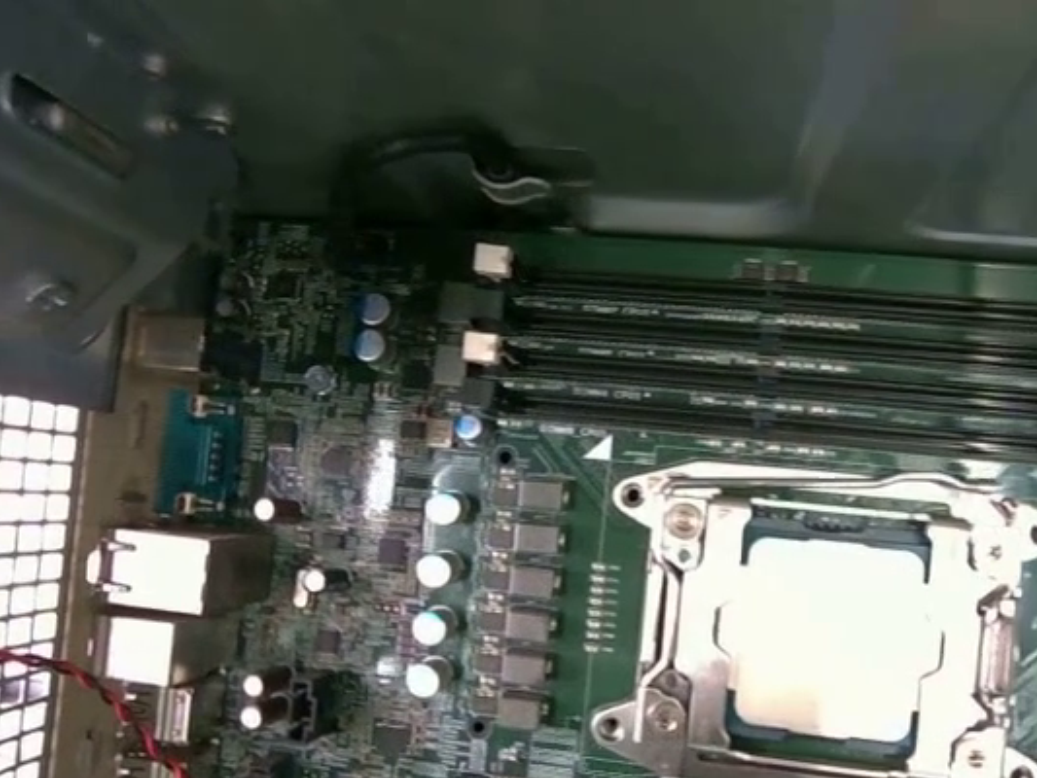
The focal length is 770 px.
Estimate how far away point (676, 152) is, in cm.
15.2
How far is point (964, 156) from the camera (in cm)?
14.0
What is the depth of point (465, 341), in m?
0.174
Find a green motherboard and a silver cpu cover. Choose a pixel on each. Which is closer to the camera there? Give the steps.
Green motherboard: pixel (341, 419), depth ≈ 19.7 cm
Silver cpu cover: pixel (790, 623), depth ≈ 17.5 cm
Compare the depths: 17.5 < 19.7
Closer: silver cpu cover
